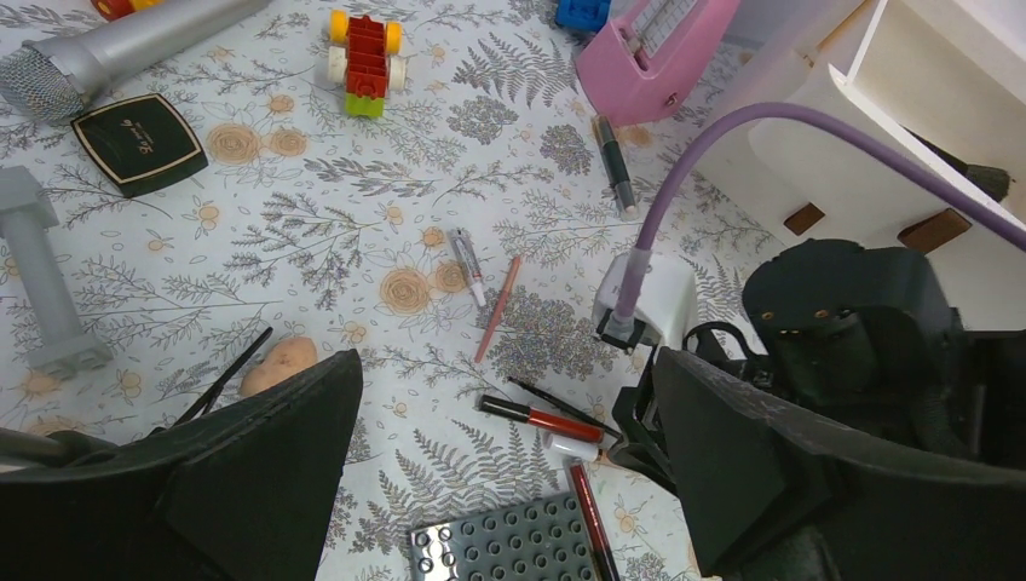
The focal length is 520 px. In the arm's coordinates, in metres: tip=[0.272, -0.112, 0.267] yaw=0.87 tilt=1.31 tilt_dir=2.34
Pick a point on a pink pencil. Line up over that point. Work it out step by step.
Pink pencil: pixel (514, 265)
Where the gripper would land: (393, 461)
Offset right in the image ≈ 0.090 m
Offset up in the image ≈ 0.168 m
Image right, in the arm's axes = (cos(yaw), sin(yaw)) = (cos(0.87), sin(0.87)) = (0.645, 0.764)
Image up, in the arm's axes = (-sin(yaw), cos(yaw)) = (-0.764, 0.645)
Move = offset right · image right + offset up · image up = 0.090 · (0.645, 0.764) + 0.168 · (-0.764, 0.645) = (-0.070, 0.177) m
Goal = tip + move = (0.272, -0.112) + (-0.070, 0.177) = (0.202, 0.065) m
Distance to move = √((-0.070)² + 0.177²) = 0.190 m
Already lined up (within 0.02 m)? 0.190 ≥ 0.02, so no
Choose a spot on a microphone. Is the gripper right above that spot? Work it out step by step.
Microphone: pixel (58, 72)
Where the gripper would land: (393, 461)
Offset right in the image ≈ -0.253 m
Offset up in the image ≈ 0.239 m
Image right, in the arm's axes = (cos(yaw), sin(yaw)) = (cos(0.87), sin(0.87)) = (0.645, 0.764)
Image up, in the arm's axes = (-sin(yaw), cos(yaw)) = (-0.764, 0.645)
Move = offset right · image right + offset up · image up = -0.253 · (0.645, 0.764) + 0.239 · (-0.764, 0.645) = (-0.346, -0.039) m
Goal = tip + move = (0.272, -0.112) + (-0.346, -0.039) = (-0.074, -0.151) m
Distance to move = √((-0.346)² + (-0.039)²) = 0.348 m
Lined up (within 0.02 m)? 0.348 ≥ 0.02, so no
